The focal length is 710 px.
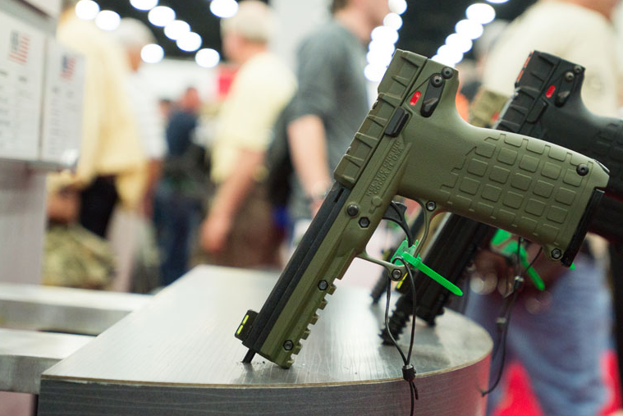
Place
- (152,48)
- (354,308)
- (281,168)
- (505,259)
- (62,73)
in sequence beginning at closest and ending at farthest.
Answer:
1. (505,259)
2. (354,308)
3. (62,73)
4. (281,168)
5. (152,48)

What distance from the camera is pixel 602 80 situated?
6.17 feet

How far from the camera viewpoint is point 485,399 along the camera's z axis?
1.05 metres

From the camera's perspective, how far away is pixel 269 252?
3010 mm

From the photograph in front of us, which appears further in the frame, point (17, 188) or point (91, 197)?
point (91, 197)

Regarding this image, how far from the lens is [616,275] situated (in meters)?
3.49

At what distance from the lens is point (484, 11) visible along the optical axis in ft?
35.2

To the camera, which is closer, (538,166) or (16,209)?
(538,166)

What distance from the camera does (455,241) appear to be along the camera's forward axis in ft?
3.41

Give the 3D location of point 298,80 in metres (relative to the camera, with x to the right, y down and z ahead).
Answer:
(-0.04, -0.41, 2.27)

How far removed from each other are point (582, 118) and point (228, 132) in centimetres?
208

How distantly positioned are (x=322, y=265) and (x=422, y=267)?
122mm

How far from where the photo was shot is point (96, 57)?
2.68 metres

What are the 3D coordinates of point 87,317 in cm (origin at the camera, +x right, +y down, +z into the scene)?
(-39, 19, 125)

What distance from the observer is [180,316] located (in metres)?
1.10

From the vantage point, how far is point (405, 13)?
1163 cm

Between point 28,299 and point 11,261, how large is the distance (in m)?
0.33

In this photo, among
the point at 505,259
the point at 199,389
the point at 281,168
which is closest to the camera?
the point at 199,389

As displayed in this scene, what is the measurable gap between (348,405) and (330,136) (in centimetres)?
155

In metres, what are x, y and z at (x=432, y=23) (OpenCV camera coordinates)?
(2.03, -3.10, 12.05)

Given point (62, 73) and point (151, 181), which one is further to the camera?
point (151, 181)

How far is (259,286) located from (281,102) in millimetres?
1646

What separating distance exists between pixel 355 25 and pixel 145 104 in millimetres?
1722
